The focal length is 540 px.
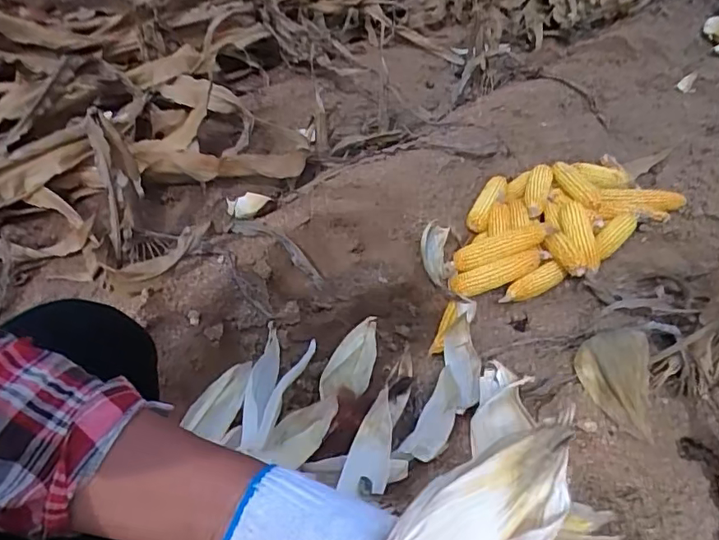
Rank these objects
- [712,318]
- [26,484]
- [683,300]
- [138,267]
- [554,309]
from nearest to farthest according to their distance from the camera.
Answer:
[26,484] < [712,318] < [683,300] < [138,267] < [554,309]

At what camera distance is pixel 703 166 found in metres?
1.286

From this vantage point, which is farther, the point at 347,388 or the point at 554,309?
the point at 554,309

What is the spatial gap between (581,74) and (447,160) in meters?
0.664

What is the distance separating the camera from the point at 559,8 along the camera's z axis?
2134 millimetres

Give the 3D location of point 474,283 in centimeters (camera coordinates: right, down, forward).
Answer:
(22.5, 2.7, 106.3)

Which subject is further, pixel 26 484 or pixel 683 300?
pixel 683 300

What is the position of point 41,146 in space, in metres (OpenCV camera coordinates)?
(-0.678, -0.264, 1.154)

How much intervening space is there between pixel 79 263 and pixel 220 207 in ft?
1.057

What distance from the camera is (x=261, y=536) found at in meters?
0.283

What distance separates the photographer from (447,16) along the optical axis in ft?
6.989

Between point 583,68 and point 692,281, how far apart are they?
3.171 feet

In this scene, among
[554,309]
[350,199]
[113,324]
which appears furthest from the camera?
[350,199]

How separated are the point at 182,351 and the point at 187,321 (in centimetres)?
5.0

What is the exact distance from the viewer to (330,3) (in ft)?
6.104

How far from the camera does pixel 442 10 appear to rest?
214.2 centimetres

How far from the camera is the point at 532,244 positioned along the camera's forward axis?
1057 millimetres

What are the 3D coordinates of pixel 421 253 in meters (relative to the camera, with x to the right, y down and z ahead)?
(0.124, -0.032, 1.081)

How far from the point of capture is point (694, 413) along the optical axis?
734 millimetres

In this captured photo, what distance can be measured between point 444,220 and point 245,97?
771 millimetres

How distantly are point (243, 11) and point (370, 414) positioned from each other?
1.349 meters

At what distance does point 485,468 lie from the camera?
0.250 meters
